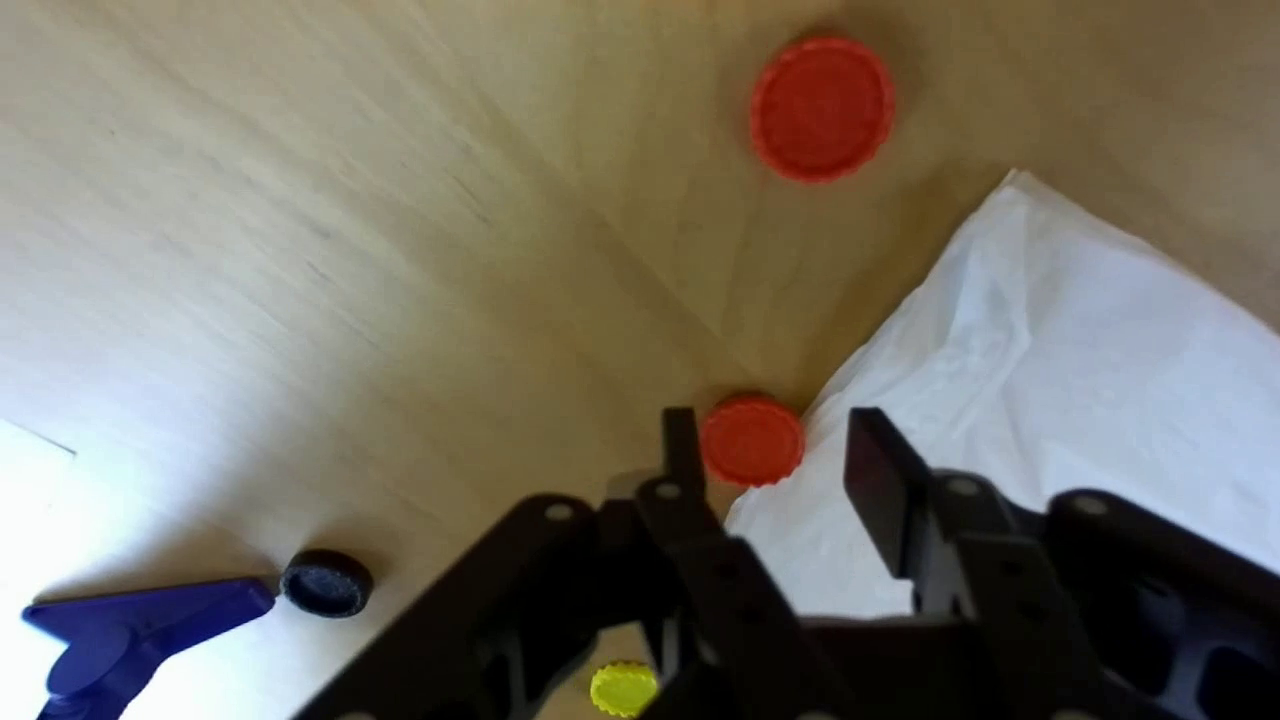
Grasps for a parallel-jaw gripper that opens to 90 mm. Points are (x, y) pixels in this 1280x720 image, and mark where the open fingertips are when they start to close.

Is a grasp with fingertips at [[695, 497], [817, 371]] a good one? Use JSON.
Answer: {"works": true}

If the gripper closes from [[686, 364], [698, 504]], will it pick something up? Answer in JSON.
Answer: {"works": false, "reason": "slips"}

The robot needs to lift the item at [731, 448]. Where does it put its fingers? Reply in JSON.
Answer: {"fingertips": [[734, 489], [779, 380]]}

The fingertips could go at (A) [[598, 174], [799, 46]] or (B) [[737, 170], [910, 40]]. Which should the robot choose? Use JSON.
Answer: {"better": "B", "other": "slips"}

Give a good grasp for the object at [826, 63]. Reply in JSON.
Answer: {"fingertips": [[719, 174], [929, 32]]}

